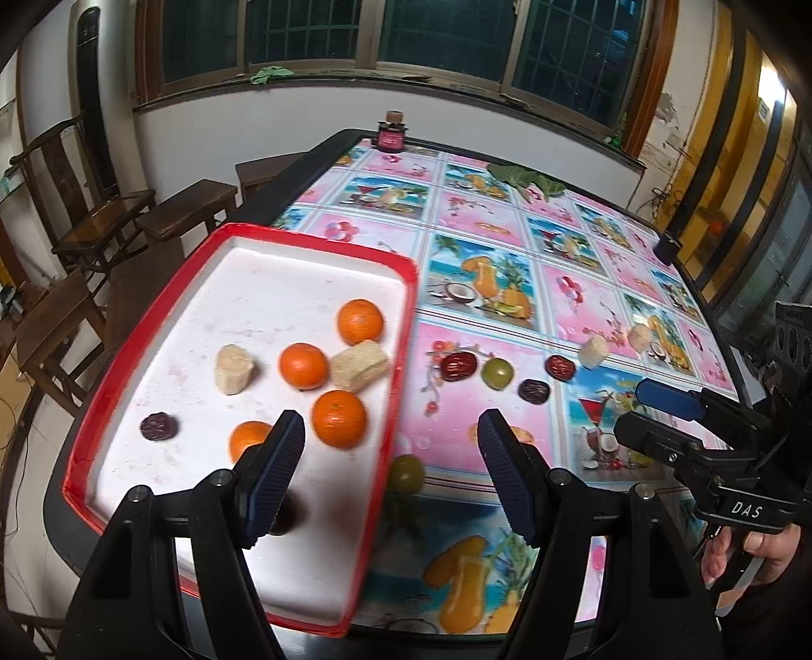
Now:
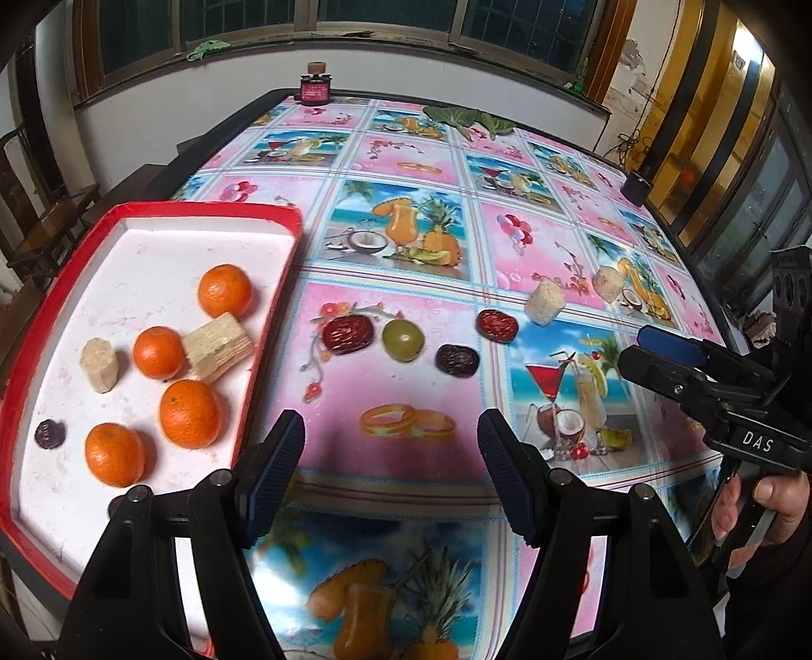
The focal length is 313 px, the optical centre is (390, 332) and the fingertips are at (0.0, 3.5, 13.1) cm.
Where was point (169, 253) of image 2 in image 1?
[288, 278]
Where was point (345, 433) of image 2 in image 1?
[457, 440]
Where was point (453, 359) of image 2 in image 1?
[533, 390]
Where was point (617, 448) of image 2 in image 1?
[643, 465]
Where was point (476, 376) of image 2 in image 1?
[546, 404]
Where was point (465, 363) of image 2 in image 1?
[542, 393]
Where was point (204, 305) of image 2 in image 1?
[343, 331]
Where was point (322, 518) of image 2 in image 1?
[440, 504]
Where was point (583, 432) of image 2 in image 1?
[618, 450]
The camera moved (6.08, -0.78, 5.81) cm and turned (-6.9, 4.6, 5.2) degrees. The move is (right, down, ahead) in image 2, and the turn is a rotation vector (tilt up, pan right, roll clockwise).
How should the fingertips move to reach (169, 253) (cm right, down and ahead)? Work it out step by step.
Same point in image 1: (288, 278)
Lens distortion: too large to triangulate
Depth ≈ 20.9 cm
Right of the camera ≈ -18.5 cm
Down from the camera ≈ -6.6 cm
Offset = (right, down, depth) - fingertips = (-18.5, -6.6, 20.9) - (0.0, 3.5, 13.1) = (-18.5, -10.1, 7.8) cm
Between the fingers? no
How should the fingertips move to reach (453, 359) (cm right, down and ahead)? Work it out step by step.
Same point in image 1: (533, 390)
Lens distortion: too large to triangulate
Depth ≈ 18.3 cm
Right of the camera = (x - centre x) · depth / focal length = (453 - 390) · 18.3 / 313 = 3.7 cm
Down from the camera = (y - centre y) · depth / focal length = (359 - 332) · 18.3 / 313 = 1.6 cm
Offset = (right, down, depth) - fingertips = (3.7, 1.6, 18.3) - (0.0, 3.5, 13.1) = (3.7, -1.9, 5.2) cm
Between the fingers? no
